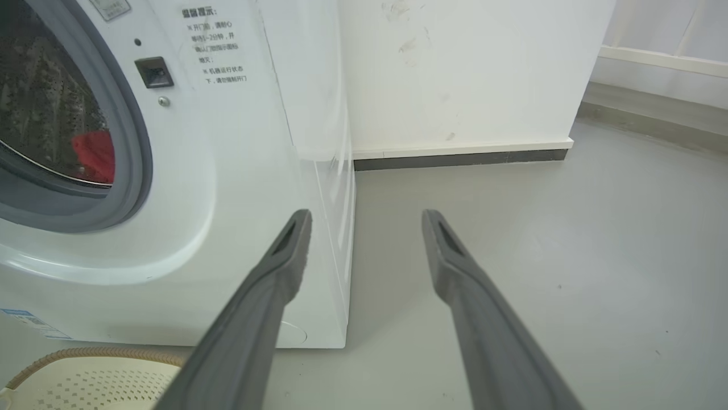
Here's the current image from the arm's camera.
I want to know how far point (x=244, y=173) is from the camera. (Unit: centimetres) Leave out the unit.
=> 25
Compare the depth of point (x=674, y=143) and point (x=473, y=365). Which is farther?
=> point (x=674, y=143)
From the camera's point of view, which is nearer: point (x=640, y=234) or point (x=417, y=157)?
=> point (x=640, y=234)
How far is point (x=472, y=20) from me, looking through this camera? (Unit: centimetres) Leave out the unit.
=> 70
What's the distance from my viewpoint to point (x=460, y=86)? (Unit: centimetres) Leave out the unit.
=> 79
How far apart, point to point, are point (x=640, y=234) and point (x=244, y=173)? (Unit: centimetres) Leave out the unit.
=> 89
